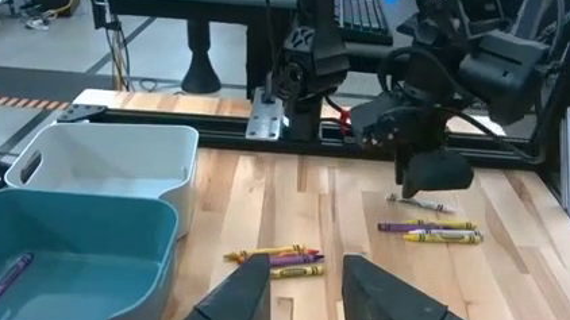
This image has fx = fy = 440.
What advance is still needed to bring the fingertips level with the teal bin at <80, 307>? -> About 10.4 in
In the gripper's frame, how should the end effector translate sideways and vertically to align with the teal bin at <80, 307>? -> Left: 7.6 in; down: 7.4 in
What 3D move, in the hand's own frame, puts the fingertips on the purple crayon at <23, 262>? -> Left: 10.5 in; down: 6.5 in; forward: 12.1 in
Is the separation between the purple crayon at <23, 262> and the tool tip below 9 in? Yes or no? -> No
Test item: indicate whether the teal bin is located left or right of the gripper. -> Left
